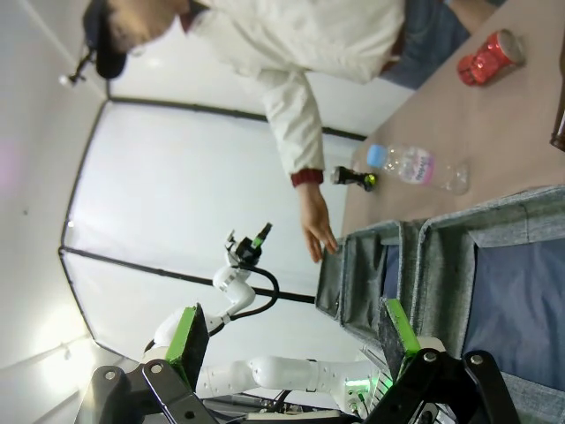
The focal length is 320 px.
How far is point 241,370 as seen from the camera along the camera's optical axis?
898 mm

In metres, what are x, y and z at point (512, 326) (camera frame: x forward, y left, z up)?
(0.294, -0.269, -0.126)

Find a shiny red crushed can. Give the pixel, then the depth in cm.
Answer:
(490, 57), 33.9 cm

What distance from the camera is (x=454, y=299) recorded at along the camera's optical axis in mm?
403

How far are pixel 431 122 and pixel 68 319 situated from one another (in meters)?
2.398

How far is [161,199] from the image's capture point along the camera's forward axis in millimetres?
1540

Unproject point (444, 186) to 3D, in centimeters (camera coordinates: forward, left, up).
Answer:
(45.6, -25.1, 4.9)

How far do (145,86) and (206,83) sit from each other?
1.179 ft

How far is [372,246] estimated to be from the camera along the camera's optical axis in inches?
28.30

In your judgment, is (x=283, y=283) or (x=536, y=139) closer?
(x=536, y=139)

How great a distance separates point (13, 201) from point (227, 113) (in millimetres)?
1329

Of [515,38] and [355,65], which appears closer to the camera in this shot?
[515,38]

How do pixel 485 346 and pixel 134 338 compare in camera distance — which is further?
pixel 134 338

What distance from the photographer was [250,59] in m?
0.698

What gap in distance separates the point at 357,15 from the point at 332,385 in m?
1.007

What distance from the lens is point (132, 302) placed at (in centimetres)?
151.1

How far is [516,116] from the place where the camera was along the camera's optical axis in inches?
13.37

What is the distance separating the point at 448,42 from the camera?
55.7 centimetres
